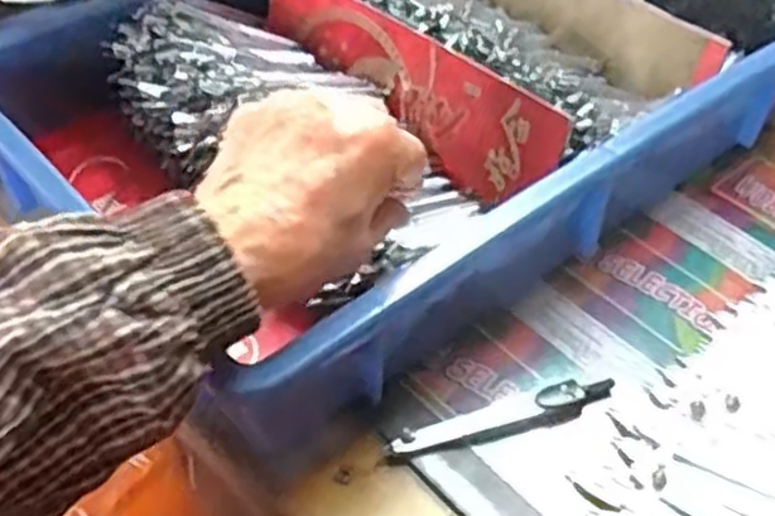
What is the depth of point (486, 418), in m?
0.39
